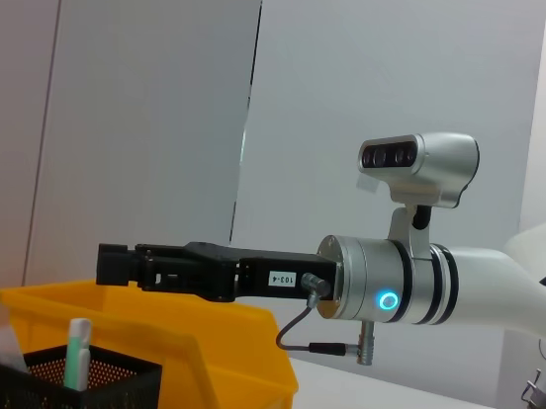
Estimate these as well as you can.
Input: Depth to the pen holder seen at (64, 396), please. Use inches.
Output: I'd say 12.5 inches.
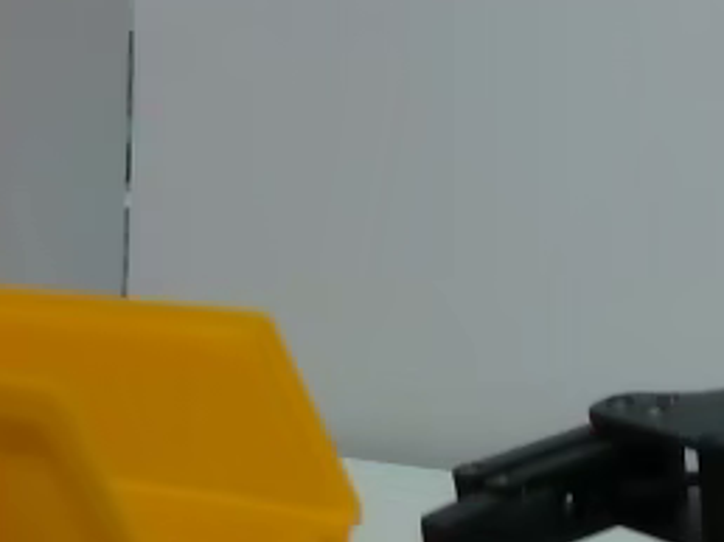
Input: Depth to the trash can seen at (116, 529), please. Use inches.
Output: I'd say 16.3 inches.
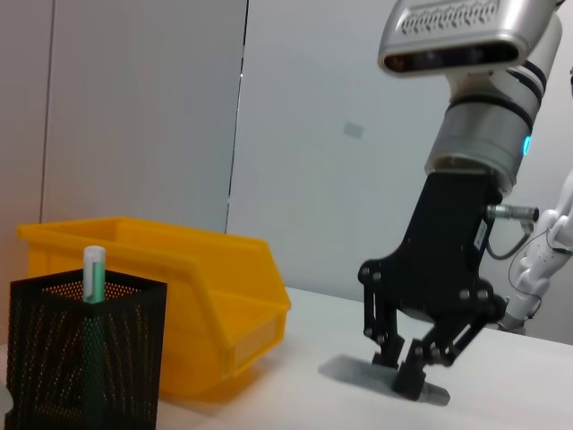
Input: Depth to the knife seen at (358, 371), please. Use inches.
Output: I'd say 21.9 inches.
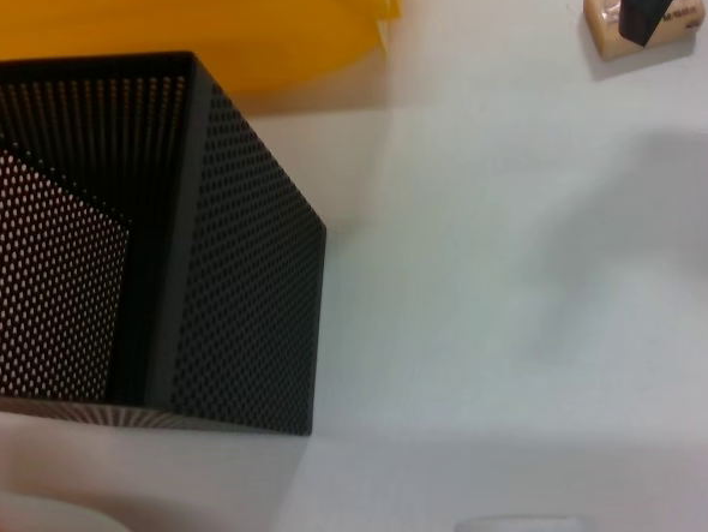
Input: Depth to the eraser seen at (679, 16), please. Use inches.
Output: I'd say 9.3 inches.
